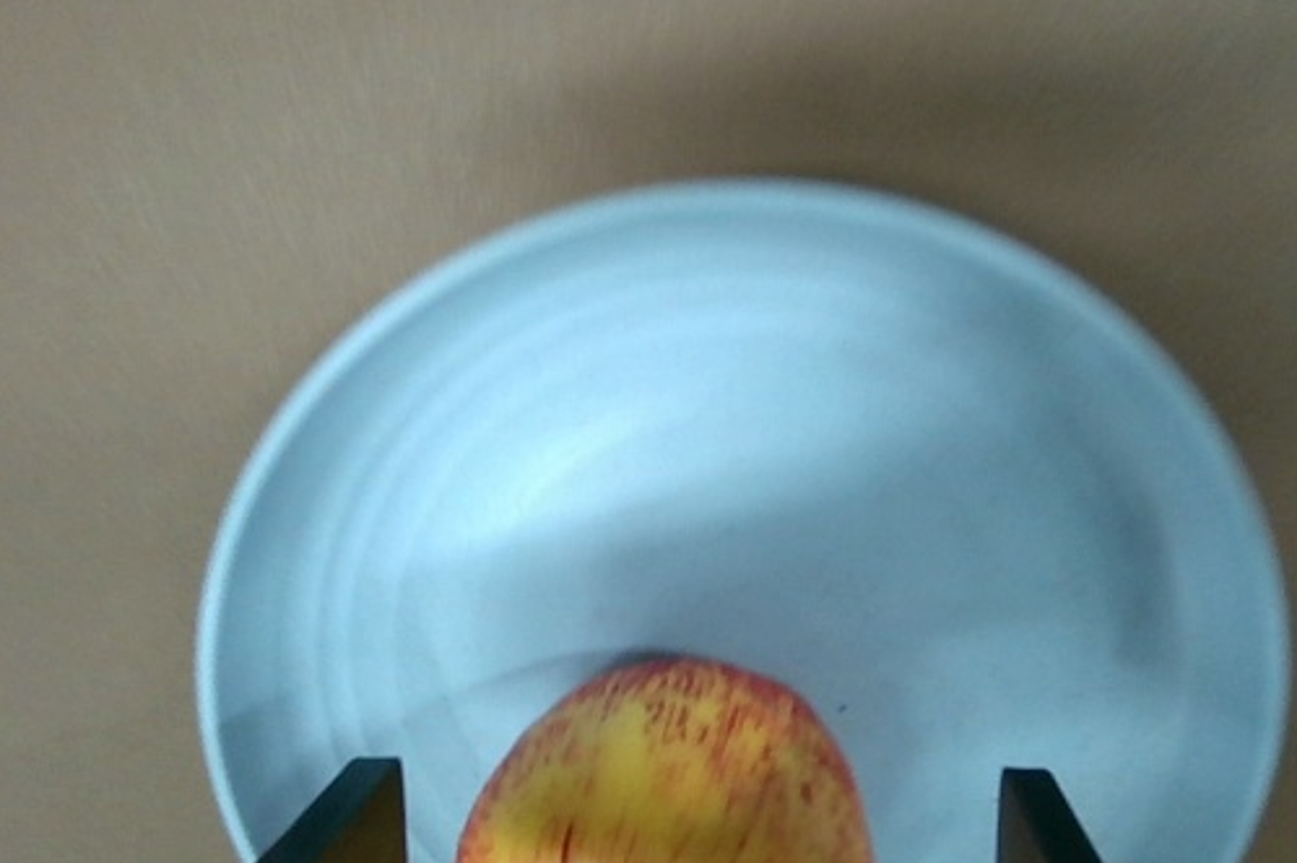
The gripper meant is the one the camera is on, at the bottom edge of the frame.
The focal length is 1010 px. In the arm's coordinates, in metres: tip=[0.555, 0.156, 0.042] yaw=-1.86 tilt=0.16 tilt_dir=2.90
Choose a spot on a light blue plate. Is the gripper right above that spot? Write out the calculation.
Light blue plate: at (968, 461)
Where the gripper would land: (703, 826)
Offset right in the image ≈ 0.050 m
Offset up in the image ≈ 0.049 m
Image right, in the arm's axes = (cos(yaw), sin(yaw)) = (cos(-1.86), sin(-1.86)) = (-0.285, -0.958)
Image up, in the arm's axes = (-sin(yaw), cos(yaw)) = (0.958, -0.285)
Move = offset right · image right + offset up · image up = 0.050 · (-0.285, -0.958) + 0.049 · (0.958, -0.285) = (0.033, -0.062) m
Target = tip + move = (0.555, 0.156) + (0.033, -0.062) = (0.588, 0.094) m
Length of the move = √(0.033² + (-0.062)²) = 0.070 m
Lined up (within 0.02 m)? 0.070 ≥ 0.02, so no
